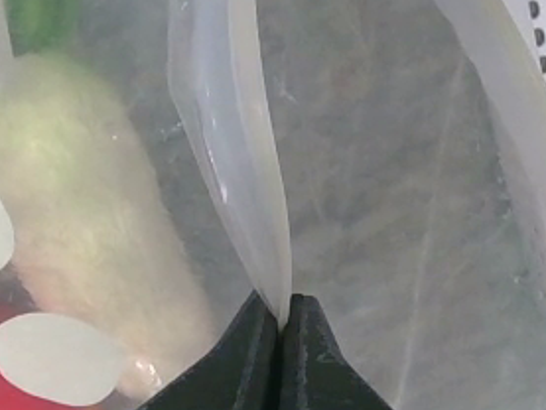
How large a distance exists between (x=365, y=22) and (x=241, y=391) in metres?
0.247

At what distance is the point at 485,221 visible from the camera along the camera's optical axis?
0.344m

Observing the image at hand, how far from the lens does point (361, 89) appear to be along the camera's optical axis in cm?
32.2

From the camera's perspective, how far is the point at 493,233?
34.5 centimetres

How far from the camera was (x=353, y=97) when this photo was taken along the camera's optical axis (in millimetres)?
322

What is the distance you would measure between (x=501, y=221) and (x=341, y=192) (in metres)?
0.077

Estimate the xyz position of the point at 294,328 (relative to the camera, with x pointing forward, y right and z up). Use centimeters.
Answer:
(12.2, 0.4, -1.9)

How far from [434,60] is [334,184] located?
6.8 centimetres

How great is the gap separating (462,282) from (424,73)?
0.316 ft

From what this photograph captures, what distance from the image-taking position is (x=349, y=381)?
9.8cm

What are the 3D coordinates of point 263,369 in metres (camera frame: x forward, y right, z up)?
(0.103, -0.001, -0.022)

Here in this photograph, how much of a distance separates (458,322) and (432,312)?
0.046 feet

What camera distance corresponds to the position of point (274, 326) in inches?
4.92

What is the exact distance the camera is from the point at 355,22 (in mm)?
316

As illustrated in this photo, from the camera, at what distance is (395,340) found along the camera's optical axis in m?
0.347

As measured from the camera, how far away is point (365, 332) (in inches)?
13.54

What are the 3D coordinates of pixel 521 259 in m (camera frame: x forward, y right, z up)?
(0.350, 0.115, -0.025)
